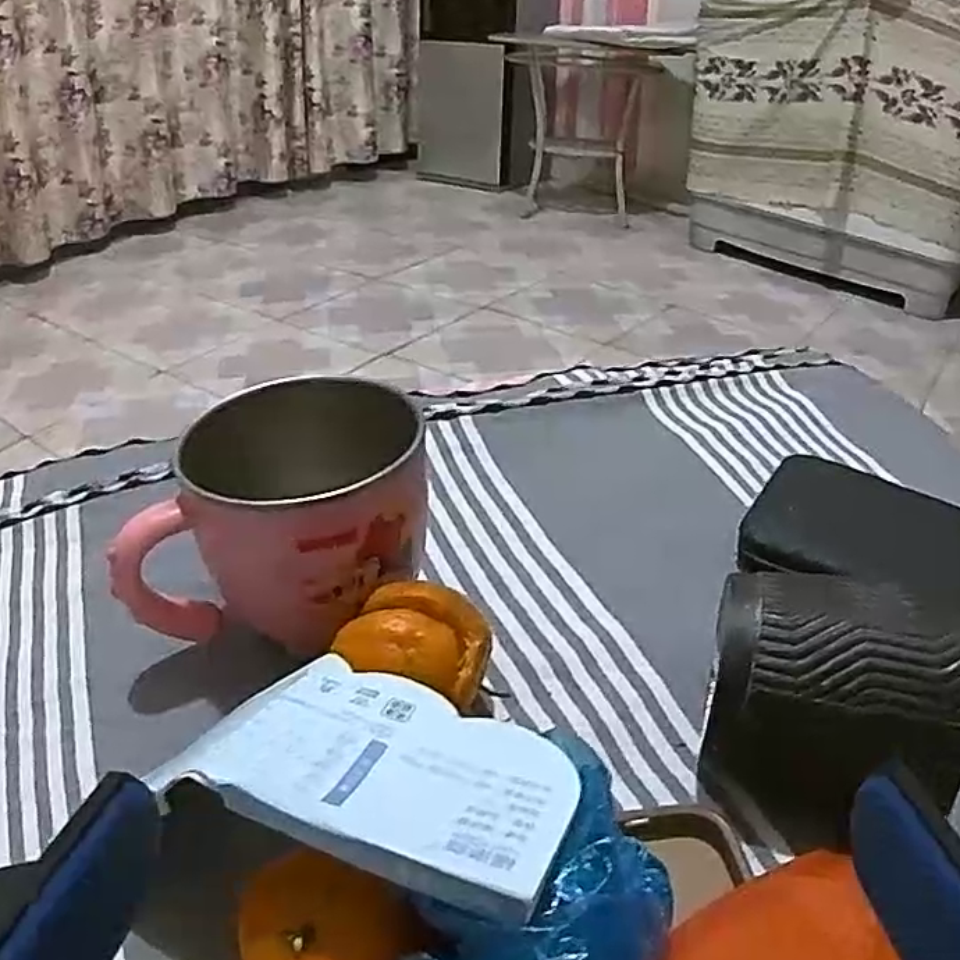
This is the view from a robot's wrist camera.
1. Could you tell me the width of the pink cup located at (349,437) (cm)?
Approximately 7.6 cm.
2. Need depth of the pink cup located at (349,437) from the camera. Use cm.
About 28.9 cm.
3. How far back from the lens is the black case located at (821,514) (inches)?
I'd estimate 12.9 in.
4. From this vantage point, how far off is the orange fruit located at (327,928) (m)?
The orange fruit located at (327,928) sits about 0.168 m away.
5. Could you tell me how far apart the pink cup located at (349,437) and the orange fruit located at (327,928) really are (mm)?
My estimate is 170 mm.
